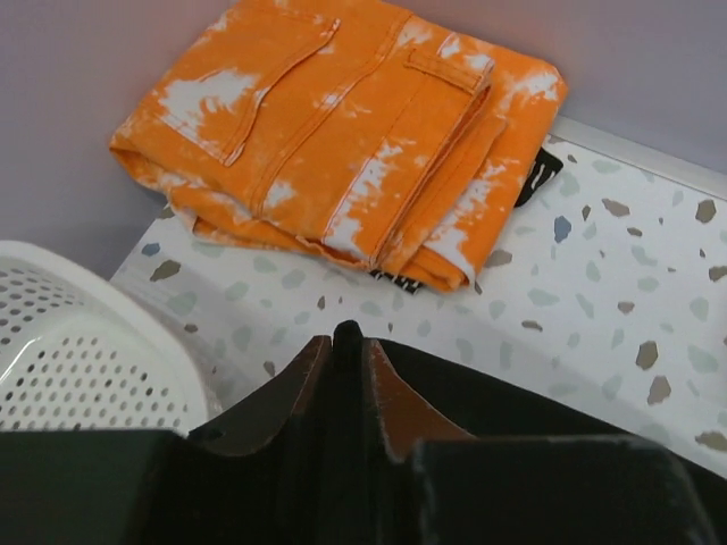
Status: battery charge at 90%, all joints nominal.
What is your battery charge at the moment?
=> My battery charge is at 90%.
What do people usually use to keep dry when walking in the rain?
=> An umbrella or a raincoat.
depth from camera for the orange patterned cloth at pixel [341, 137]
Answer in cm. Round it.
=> roughly 31 cm
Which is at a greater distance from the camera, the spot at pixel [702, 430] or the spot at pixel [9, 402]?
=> the spot at pixel [9, 402]
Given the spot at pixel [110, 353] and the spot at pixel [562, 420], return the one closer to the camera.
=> the spot at pixel [562, 420]
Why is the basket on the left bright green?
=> It isn't green; the basket on the left is white.
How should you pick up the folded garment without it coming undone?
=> Grip all the layers together and lift slowly.
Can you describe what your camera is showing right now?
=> A folded orange and white garment lies on a speckled white surface, with part of a white perforated basket to the left and dark gripper parts in the foreground.
